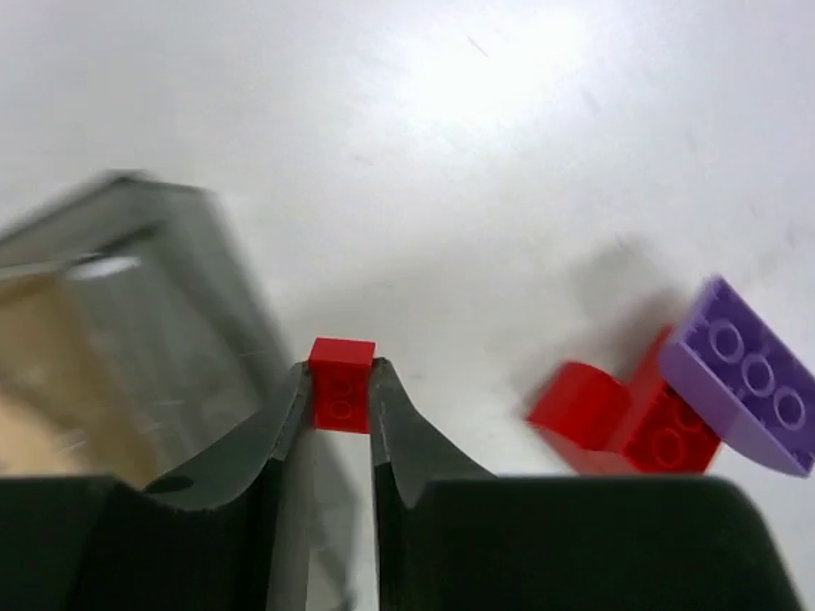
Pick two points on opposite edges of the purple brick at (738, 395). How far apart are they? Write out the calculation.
Physical span ≈ 3.5 cm
Edge pixels: (708, 425), (787, 350)
Span in the image = sqrt((787 - 708)^2 + (425 - 350)^2) = 109 px
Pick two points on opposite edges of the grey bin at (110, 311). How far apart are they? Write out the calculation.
Physical span ≈ 9.4 cm
Edge pixels: (9, 392), (242, 267)
Span in the image = sqrt((242 - 9)^2 + (392 - 267)^2) = 264 px
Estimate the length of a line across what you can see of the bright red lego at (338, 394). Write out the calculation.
Physical span ≈ 2.4 cm
Edge pixels: (336, 429), (342, 340)
Span in the image = sqrt((342 - 336)^2 + (429 - 340)^2) = 89 px
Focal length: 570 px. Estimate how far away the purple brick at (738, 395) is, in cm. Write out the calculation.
Distance from the camera = focal length * physical span / span in the image = 570 * 3.5 / 109 = 18.3 cm
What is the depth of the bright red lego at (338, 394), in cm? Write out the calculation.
Distance from the camera = focal length * physical span / span in the image = 570 * 2.4 / 89 = 15.4 cm
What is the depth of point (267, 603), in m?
0.07
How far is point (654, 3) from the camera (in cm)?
20.3
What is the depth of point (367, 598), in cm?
25.8
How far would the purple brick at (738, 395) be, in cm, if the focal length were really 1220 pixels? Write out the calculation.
Distance from the camera = focal length * physical span / span in the image = 1220 * 3.5 / 109 = 39.2 cm
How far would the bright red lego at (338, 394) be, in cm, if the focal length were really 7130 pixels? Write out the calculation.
Distance from the camera = focal length * physical span / span in the image = 7130 * 2.4 / 89 = 192.3 cm
